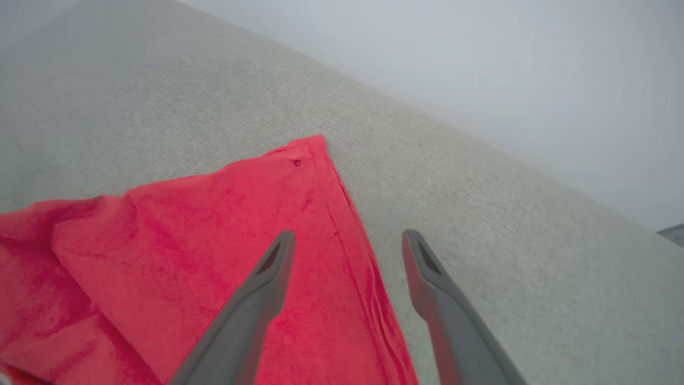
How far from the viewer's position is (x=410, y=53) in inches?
14.74

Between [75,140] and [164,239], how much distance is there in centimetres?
16.2

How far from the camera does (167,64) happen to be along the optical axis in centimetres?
30.2

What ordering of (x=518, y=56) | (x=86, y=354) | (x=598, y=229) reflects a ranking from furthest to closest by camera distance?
(x=518, y=56) → (x=598, y=229) → (x=86, y=354)

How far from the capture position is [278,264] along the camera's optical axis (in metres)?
0.08

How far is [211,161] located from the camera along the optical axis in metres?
0.24

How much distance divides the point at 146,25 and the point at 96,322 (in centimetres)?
36.5

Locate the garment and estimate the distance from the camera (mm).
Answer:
[214, 224], 216 mm

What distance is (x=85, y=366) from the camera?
157 mm

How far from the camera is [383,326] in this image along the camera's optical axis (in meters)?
0.19

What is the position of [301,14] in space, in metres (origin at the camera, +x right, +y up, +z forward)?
(-0.061, 0.277, 0.406)

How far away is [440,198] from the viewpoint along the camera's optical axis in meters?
0.24

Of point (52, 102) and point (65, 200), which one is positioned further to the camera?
point (52, 102)

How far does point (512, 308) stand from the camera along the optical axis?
205mm

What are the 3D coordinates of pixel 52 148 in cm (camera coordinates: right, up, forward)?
(-28.5, 4.2, 24.7)

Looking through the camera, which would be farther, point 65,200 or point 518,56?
point 518,56

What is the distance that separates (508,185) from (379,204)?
0.440ft

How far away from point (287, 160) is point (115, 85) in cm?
22.3
